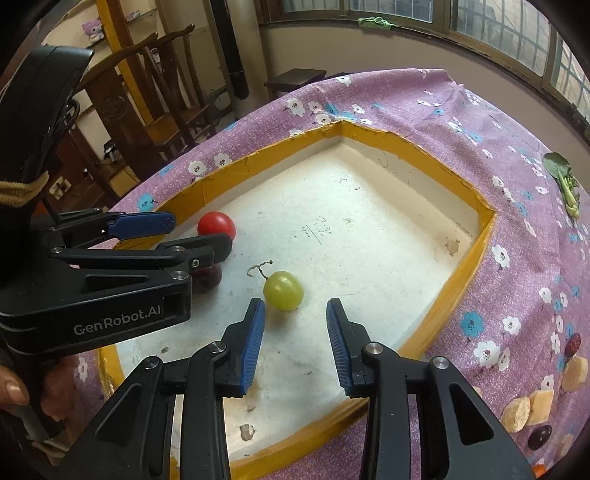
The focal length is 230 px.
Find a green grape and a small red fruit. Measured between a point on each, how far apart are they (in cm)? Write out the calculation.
Green grape: pixel (283, 290), depth ~ 13.9 cm
Small red fruit: pixel (214, 222), depth ~ 16.4 cm
Difference in the image plane ~ 7.1 cm
Depth difference = 16.4 - 13.9 = 2.5 cm
Straight-line distance = sqrt(difference in the image plane**2 + depth difference**2) = sqrt(7.1**2 + 2.5**2) = 7.5 cm
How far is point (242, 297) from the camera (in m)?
0.159
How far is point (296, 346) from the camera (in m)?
0.137
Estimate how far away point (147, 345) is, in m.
0.141
